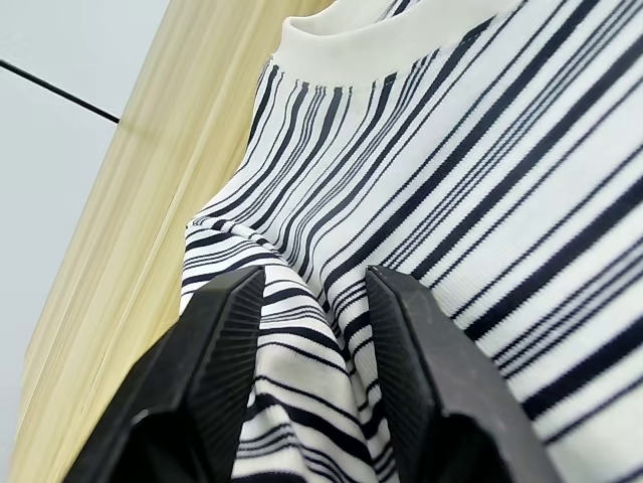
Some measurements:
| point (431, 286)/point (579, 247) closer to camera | point (579, 247) |
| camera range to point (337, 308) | 11 cm |
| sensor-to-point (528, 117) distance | 8 cm |
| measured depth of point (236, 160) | 20 cm |
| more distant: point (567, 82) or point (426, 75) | point (426, 75) |
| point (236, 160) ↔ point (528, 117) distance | 17 cm |
